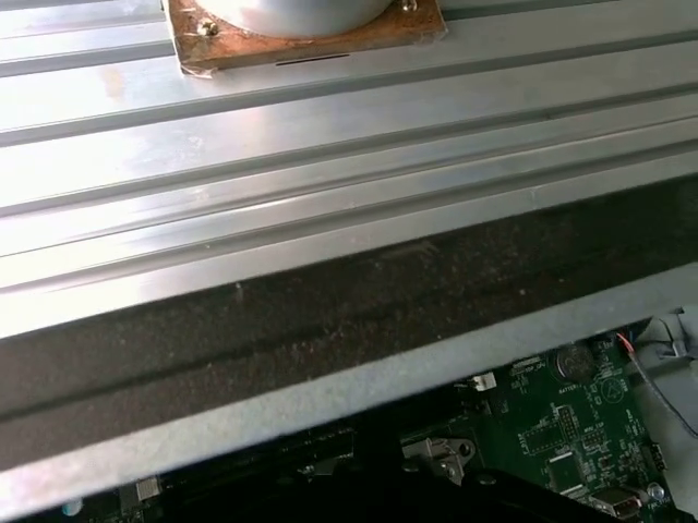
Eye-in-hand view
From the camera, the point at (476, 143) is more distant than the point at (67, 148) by 37 millimeters.
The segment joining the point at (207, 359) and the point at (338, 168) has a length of 203 millimeters.
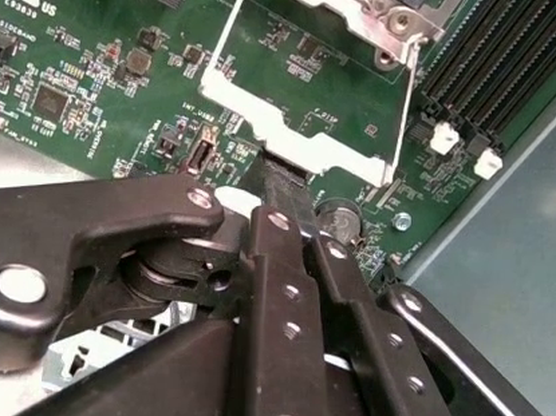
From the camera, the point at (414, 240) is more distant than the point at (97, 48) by 48 millimeters.
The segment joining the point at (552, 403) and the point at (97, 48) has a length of 183 millimeters.
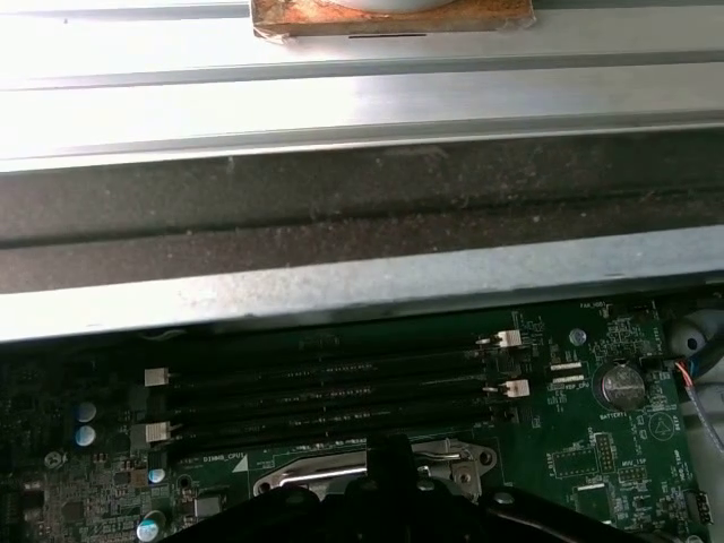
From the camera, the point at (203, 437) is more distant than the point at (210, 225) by 133 millimeters.
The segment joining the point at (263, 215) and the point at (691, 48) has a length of 327 millimeters.
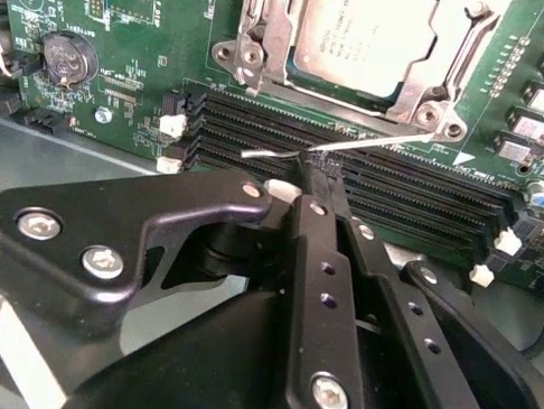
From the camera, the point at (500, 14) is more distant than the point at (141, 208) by 48 millimeters.
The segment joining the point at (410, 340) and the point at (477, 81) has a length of 111 millimeters.
